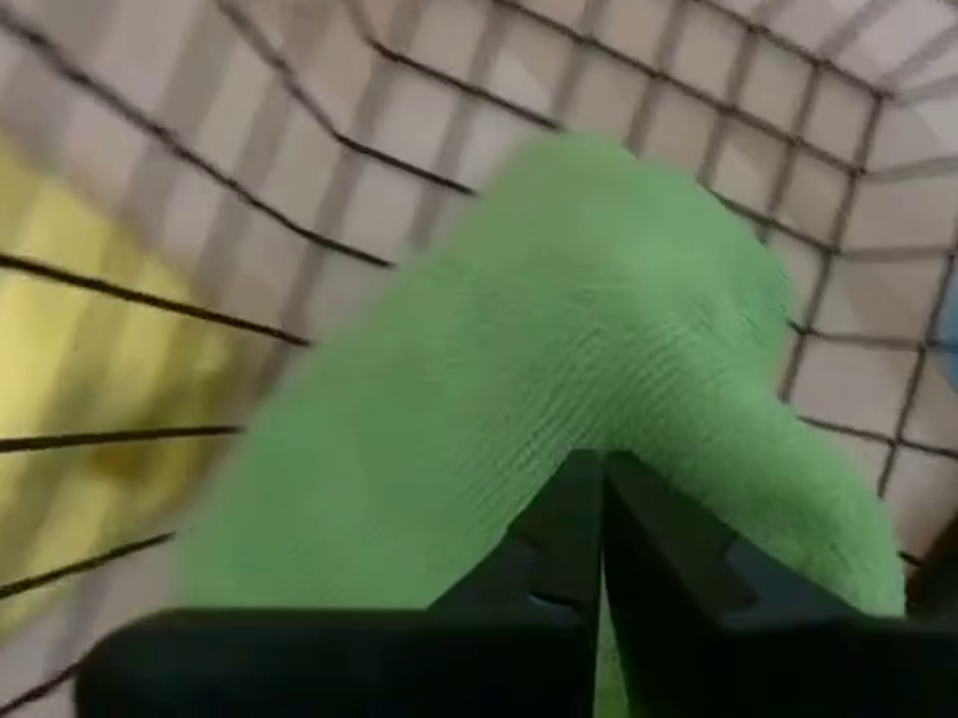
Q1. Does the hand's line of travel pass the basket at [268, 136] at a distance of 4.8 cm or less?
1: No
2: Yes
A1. 1: No

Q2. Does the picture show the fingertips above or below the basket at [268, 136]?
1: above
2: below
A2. 2: below

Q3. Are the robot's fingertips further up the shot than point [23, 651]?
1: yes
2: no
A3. 1: yes

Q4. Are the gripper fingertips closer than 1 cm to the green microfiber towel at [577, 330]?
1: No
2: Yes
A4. 1: No

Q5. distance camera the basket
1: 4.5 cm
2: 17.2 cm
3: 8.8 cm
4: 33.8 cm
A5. 2: 17.2 cm

